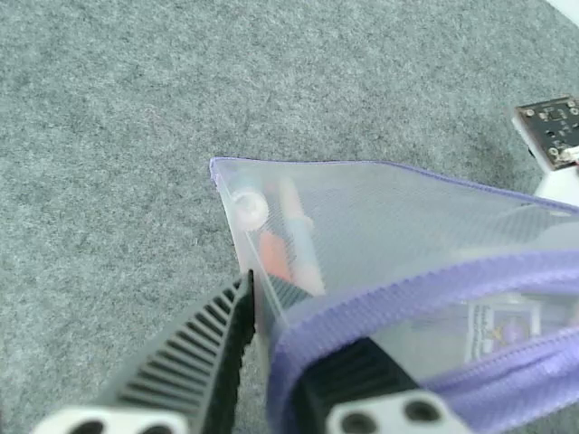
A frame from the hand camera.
Query: between the point at (166, 420) and the point at (142, 290) which is further from camera
Result: the point at (142, 290)
Query: Need the closer of the point at (29, 146) and the point at (212, 22) to the camera.
Result: the point at (29, 146)
Query: I want to know how far the point at (41, 187) is from the camera.
Result: 9.7 inches
Query: Say the depth of the point at (70, 332).
Result: 9.4 inches
Query: Report the depth value at the point at (196, 246).
Result: 10.4 inches
